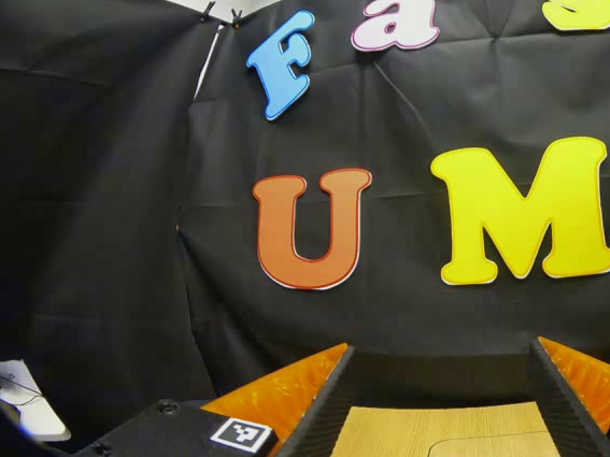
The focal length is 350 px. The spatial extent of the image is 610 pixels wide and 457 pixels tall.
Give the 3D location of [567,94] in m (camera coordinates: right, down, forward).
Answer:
(0.438, -0.276, 0.421)

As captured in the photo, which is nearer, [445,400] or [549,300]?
[549,300]

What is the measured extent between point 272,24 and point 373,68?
0.49 metres

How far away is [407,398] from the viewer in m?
0.64

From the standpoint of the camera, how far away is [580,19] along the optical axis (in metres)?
0.38

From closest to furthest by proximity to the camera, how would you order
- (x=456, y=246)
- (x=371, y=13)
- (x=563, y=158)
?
(x=563, y=158) < (x=456, y=246) < (x=371, y=13)

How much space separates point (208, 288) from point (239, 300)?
0.445 feet

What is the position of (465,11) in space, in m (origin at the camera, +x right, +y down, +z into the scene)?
(0.297, -0.549, 0.547)

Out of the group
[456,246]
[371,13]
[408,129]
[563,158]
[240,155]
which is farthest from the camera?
[240,155]

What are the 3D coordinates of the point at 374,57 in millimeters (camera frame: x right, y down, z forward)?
(130, -450, 696)

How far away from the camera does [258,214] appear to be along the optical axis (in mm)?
877

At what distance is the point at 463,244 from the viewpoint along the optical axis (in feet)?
1.82

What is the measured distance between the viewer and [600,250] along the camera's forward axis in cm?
40.0

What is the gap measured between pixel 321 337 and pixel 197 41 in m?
1.15

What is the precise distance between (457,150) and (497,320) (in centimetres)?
36.8

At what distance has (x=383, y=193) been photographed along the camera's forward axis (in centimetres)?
67.5

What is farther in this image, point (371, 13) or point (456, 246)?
point (371, 13)

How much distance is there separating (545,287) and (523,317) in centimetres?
7.6

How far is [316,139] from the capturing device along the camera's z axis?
2.628ft

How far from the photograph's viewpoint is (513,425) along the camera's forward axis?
463mm

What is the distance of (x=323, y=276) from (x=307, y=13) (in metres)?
0.83

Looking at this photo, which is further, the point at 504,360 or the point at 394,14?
the point at 394,14

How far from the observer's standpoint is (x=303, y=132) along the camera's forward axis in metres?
0.83
